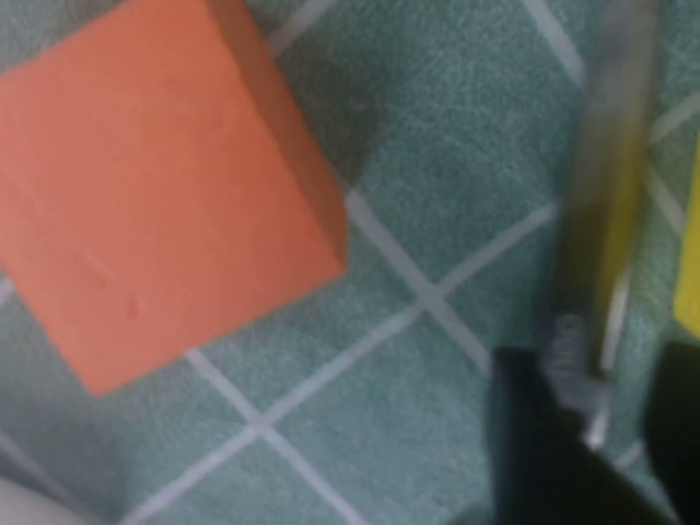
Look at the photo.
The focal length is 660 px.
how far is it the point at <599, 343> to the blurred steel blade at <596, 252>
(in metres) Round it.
Approx. 0.02 metres
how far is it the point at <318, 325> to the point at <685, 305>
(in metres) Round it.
Approx. 0.07 metres
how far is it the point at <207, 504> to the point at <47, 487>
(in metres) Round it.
Approx. 0.04 metres
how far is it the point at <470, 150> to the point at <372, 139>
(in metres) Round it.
Approx. 0.02 metres
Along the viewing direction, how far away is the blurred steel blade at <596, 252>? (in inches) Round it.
Approx. 5 inches
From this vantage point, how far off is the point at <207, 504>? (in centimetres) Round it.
Approx. 15 centimetres
